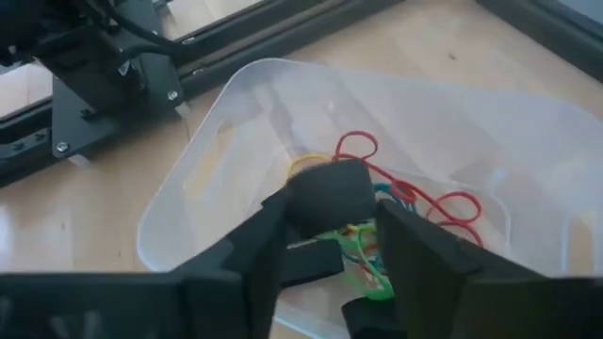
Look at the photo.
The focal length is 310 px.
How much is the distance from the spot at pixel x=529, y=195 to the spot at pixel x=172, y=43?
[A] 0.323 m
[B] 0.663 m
[A] 0.323 m

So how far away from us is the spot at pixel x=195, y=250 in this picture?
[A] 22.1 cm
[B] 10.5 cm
[A] 22.1 cm

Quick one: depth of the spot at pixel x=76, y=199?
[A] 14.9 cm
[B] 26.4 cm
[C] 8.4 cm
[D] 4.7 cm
[B] 26.4 cm

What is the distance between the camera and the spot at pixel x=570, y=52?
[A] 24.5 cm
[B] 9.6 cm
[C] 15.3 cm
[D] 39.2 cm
[A] 24.5 cm

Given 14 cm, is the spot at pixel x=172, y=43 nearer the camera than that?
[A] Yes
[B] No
[B] No

